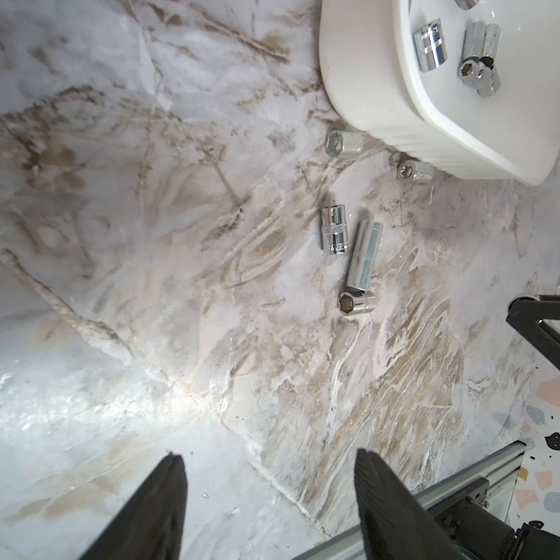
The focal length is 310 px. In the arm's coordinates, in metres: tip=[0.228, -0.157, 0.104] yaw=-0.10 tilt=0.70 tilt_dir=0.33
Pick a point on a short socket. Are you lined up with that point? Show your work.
Short socket: at (334, 228)
Going straight down, the gripper lands at: (168, 364)
Gap right in the picture ≈ 0.107 m
Gap up in the picture ≈ 0.066 m
Picture right, in the arm's axes = (cos(yaw), sin(yaw)) = (cos(-0.10), sin(-0.10)) = (0.995, -0.100)
Picture up, in the arm's axes = (-sin(yaw), cos(yaw)) = (0.100, 0.995)
Move = gap right × picture right + gap up × picture up = 0.107 × (0.995, -0.100) + 0.066 × (0.100, 0.995) = (0.113, 0.055) m
Target = tip + move = (0.228, -0.157) + (0.113, 0.055) = (0.341, -0.102) m
Distance to move = √(0.113² + 0.055²) = 0.126 m
Lined up (within 0.02 m)? 0.126 ≥ 0.02, so no
